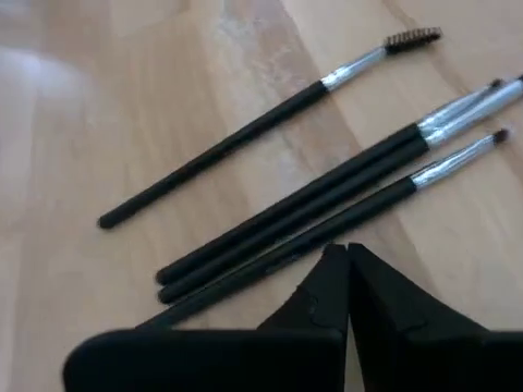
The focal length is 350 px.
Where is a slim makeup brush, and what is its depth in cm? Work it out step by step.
Position in the image: (402, 43)
Endpoints: (98, 220), (429, 28)
Size in the image = √((429 - 98)² + (220 - 28)²) = 383 px
Actual size ≈ 14.8 cm
Depth = focal length · actual size / size in the image = 350 · 14.8 / 383 = 13.5 cm
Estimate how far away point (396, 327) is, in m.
0.061
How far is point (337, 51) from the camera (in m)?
0.149
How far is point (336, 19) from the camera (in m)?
0.158
